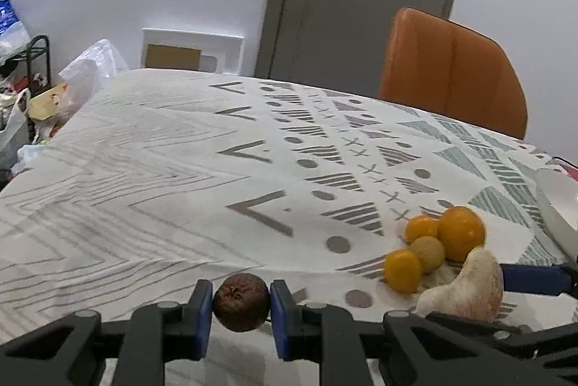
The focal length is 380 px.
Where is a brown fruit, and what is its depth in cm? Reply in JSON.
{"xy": [243, 296], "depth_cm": 13.3}
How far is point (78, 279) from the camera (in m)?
0.19
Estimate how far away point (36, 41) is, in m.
1.40
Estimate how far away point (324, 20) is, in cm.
155.1
